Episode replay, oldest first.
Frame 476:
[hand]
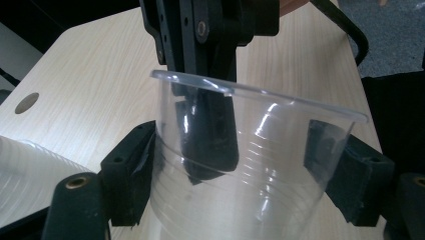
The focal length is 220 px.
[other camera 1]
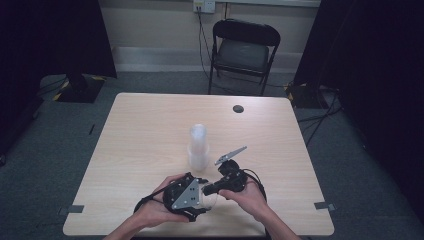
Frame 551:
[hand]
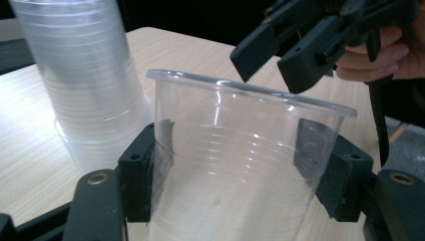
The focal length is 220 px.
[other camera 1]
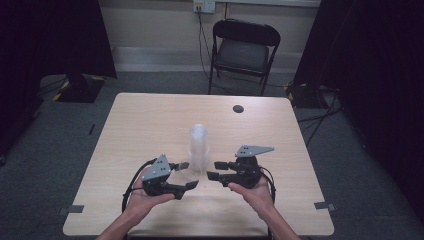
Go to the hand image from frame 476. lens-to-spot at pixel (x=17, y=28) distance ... 43.0 inches
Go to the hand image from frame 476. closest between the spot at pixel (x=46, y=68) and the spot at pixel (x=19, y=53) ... The spot at pixel (x=46, y=68)
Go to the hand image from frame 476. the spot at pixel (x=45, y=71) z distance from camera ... 17.6 inches
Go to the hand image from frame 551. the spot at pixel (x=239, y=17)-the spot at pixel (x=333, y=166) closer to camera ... The spot at pixel (x=333, y=166)
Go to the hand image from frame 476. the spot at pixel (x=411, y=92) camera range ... 10.6 inches
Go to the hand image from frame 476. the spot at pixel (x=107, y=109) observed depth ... 12.0 inches
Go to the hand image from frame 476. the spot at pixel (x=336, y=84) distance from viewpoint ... 8.2 inches
